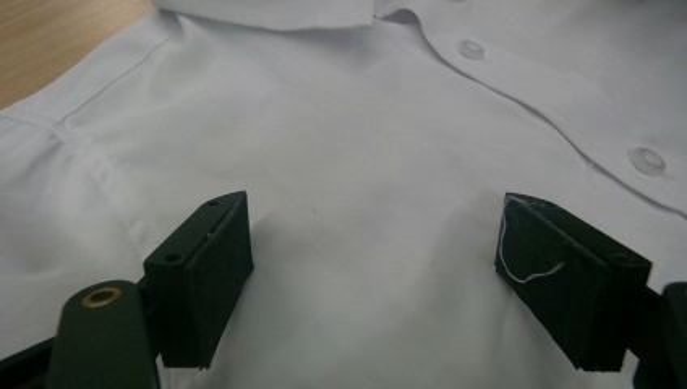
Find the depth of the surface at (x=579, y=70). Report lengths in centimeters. 13.4 cm
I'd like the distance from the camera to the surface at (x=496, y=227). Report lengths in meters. 0.103 m
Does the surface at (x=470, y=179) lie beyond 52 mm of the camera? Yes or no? Yes
